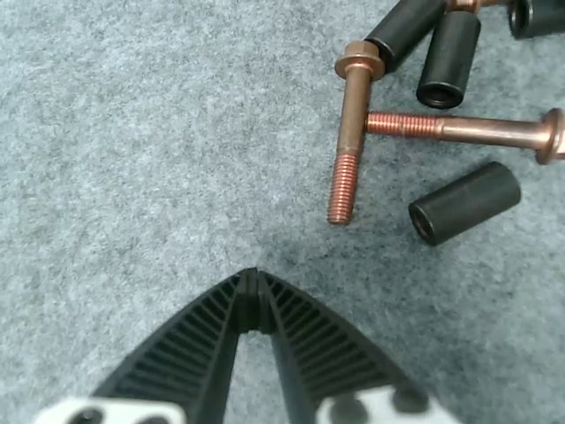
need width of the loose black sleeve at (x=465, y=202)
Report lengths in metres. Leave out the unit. 0.017
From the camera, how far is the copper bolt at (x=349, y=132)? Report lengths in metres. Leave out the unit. 0.159
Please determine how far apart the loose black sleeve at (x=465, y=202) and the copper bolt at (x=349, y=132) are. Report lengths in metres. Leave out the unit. 0.051
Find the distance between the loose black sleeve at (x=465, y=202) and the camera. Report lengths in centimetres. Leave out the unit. 13.8
